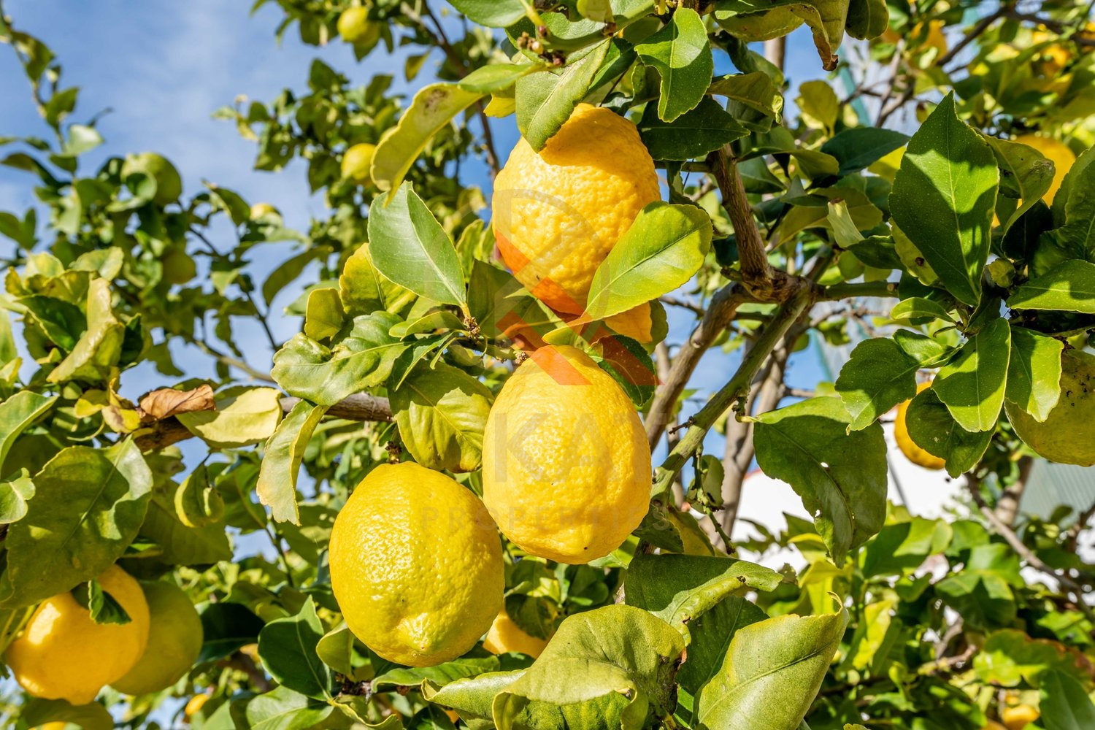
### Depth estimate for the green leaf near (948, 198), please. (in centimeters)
Somewhere near 51.1 centimeters.

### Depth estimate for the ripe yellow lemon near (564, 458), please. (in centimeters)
Somewhere near 47.6 centimeters.

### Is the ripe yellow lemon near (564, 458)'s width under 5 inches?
yes

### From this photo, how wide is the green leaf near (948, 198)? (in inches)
I'd say 1.9 inches.

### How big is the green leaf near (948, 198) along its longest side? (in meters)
0.091 meters end to end.

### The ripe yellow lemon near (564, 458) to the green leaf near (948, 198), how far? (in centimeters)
Roughly 21.5 centimeters in a straight line.

